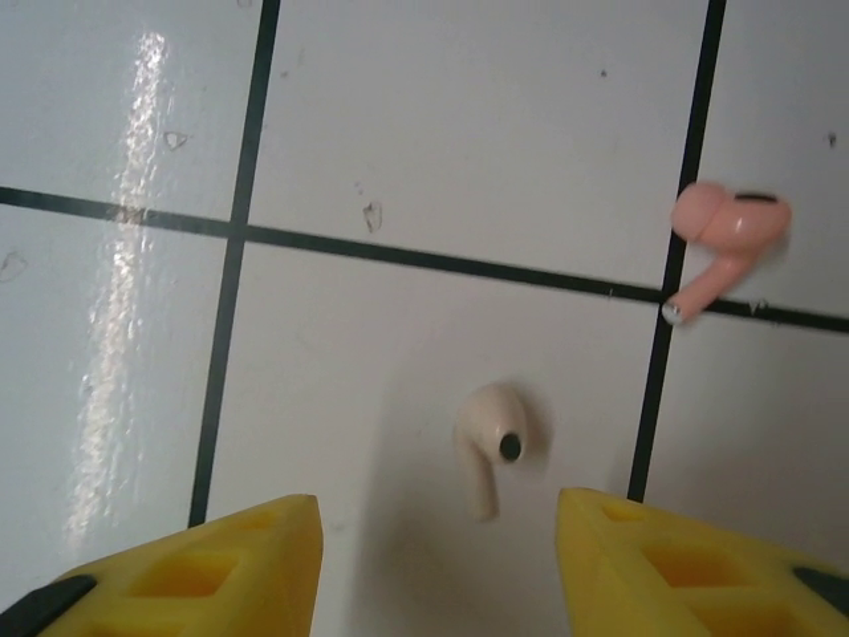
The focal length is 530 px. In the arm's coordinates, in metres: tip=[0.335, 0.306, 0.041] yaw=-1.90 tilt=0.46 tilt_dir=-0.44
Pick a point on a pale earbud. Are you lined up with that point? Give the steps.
Pale earbud: pixel (491, 445)
Where the gripper would land: (427, 472)
Error right in the picture ≈ 0.013 m
Error up in the picture ≈ 0.010 m
Picture right, in the arm's axes = (cos(yaw), sin(yaw)) = (cos(-1.90), sin(-1.90)) = (-0.323, -0.946)
Picture up, in the arm's axes = (-sin(yaw), cos(yaw)) = (0.946, -0.323)
Move = error right · picture right + error up · picture up = 0.013 · (-0.323, -0.946) + 0.010 · (0.946, -0.323) = (0.005, -0.016) m
Goal = tip + move = (0.335, 0.306) + (0.005, -0.016) = (0.340, 0.290) m
Distance to move = √(0.005² + (-0.016)²) = 0.017 m
Lined up (within 0.02 m)? 0.017 < 0.02, so yes
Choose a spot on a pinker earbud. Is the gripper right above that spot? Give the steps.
Pinker earbud: pixel (723, 232)
Where the gripper would land: (427, 472)
Error right in the picture ≈ 0.063 m
Error up in the picture ≈ 0.053 m
Picture right, in the arm's axes = (cos(yaw), sin(yaw)) = (cos(-1.90), sin(-1.90)) = (-0.323, -0.946)
Picture up, in the arm's axes = (-sin(yaw), cos(yaw)) = (0.946, -0.323)
Move = error right · picture right + error up · picture up = 0.063 · (-0.323, -0.946) + 0.053 · (0.946, -0.323) = (0.030, -0.077) m
Goal = tip + move = (0.335, 0.306) + (0.030, -0.077) = (0.365, 0.229) m
Distance to move = √(0.030² + (-0.077)²) = 0.083 m
Lined up (within 0.02 m)? 0.083 ≥ 0.02, so no
